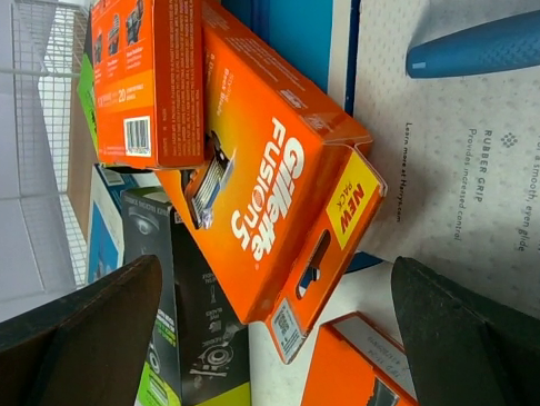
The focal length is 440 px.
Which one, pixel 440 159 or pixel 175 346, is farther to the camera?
pixel 175 346

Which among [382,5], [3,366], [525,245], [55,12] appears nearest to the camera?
[3,366]

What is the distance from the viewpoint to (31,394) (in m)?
0.07

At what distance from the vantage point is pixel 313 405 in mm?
220

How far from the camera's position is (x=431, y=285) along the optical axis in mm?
109

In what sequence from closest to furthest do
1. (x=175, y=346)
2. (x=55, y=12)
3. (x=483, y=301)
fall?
1. (x=483, y=301)
2. (x=175, y=346)
3. (x=55, y=12)

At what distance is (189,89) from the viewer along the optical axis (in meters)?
0.20

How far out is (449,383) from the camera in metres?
0.10

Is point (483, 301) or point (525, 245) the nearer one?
point (483, 301)

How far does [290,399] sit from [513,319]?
223mm

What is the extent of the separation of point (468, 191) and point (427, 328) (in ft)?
0.15

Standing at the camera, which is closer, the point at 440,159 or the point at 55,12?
the point at 440,159

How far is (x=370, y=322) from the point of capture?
21.4 cm

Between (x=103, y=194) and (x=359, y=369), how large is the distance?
34.6cm

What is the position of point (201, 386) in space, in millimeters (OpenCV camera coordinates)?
(-46, 123, 294)

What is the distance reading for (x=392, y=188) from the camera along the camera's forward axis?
0.505 ft

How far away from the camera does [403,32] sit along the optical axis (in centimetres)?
14.2

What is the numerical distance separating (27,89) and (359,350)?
3.032 ft

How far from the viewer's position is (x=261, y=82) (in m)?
0.17

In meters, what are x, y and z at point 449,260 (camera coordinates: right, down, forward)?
(0.057, 0.018, 0.138)

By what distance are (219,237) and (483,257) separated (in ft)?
0.40

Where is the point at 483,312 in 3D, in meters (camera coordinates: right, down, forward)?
(0.045, 0.023, 0.091)

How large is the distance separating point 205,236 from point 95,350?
12.5cm
